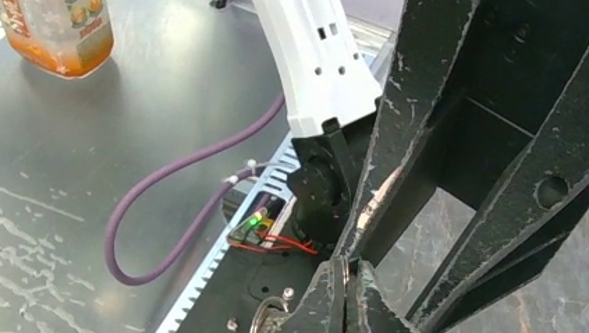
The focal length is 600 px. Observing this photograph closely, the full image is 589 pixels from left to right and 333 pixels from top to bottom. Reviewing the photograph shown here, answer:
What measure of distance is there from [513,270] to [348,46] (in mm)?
277

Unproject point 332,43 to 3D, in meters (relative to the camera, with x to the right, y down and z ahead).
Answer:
(0.028, -0.087, 0.435)

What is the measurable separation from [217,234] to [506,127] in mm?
398

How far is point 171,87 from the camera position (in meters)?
0.667

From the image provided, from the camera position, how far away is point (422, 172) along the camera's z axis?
7.43 inches

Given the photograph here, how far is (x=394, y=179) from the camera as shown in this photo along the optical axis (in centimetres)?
17.4

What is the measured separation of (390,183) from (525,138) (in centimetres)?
4.6

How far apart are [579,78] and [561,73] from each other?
0.063 feet

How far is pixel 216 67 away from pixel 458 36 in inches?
21.90

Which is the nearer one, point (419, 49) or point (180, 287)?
point (419, 49)

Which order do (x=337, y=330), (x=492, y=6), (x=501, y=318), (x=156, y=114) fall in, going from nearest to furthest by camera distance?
(x=337, y=330), (x=492, y=6), (x=501, y=318), (x=156, y=114)

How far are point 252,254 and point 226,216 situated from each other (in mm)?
49

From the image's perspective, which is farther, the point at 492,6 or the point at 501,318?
the point at 501,318

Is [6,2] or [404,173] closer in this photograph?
[404,173]

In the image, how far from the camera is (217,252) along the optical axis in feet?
1.762

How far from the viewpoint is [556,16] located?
0.151 meters

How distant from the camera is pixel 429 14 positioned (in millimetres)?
159

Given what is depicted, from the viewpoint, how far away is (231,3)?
2.525ft

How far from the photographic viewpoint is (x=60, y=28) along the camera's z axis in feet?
1.986

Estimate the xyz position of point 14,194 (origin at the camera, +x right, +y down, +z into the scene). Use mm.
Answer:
(-249, 26, 564)

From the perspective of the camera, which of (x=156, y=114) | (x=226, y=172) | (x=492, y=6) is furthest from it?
(x=156, y=114)

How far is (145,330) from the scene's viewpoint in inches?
19.17

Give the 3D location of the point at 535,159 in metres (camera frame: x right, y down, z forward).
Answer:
(0.064, -0.002, 0.154)
